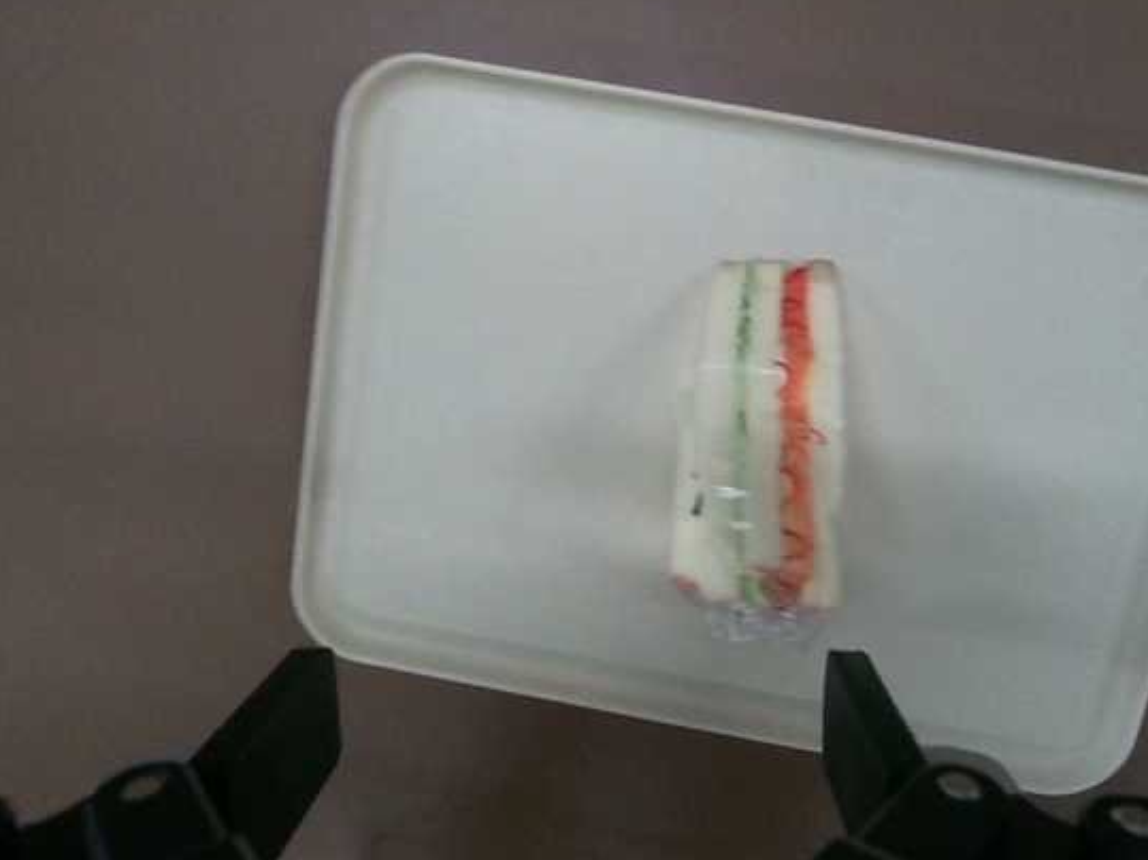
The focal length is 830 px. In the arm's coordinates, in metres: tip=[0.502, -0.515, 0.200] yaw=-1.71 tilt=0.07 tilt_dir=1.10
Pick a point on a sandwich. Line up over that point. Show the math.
Sandwich: at (757, 454)
Spot straight below the gripper: (650, 453)
Offset right in the picture ≈ 0.043 m
Offset up in the picture ≈ 0.010 m
Picture right, in the arm's axes = (cos(yaw), sin(yaw)) = (cos(-1.71), sin(-1.71)) = (-0.139, -0.990)
Picture up, in the arm's axes = (-sin(yaw), cos(yaw)) = (0.990, -0.139)
Move = offset right · picture right + offset up · picture up = 0.043 · (-0.139, -0.990) + 0.010 · (0.990, -0.139) = (0.004, -0.044) m
Target = tip + move = (0.502, -0.515) + (0.004, -0.044) = (0.506, -0.559) m
Distance to move = √(0.004² + (-0.044)²) = 0.044 m
Lined up already (within 0.02 m)? 0.044 ≥ 0.02, so no
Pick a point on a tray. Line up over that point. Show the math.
Tray: at (493, 237)
Spot straight below the gripper: (650, 453)
Offset right in the picture ≈ -0.065 m
Offset up in the picture ≈ 0.093 m
Picture right, in the arm's axes = (cos(yaw), sin(yaw)) = (cos(-1.71), sin(-1.71)) = (-0.139, -0.990)
Picture up, in the arm's axes = (-sin(yaw), cos(yaw)) = (0.990, -0.139)
Move = offset right · picture right + offset up · picture up = -0.065 · (-0.139, -0.990) + 0.093 · (0.990, -0.139) = (0.101, 0.051) m
Target = tip + move = (0.502, -0.515) + (0.101, 0.051) = (0.603, -0.464) m
Distance to move = √(0.101² + 0.051²) = 0.113 m
Lined up already (within 0.02 m)? 0.113 ≥ 0.02, so no
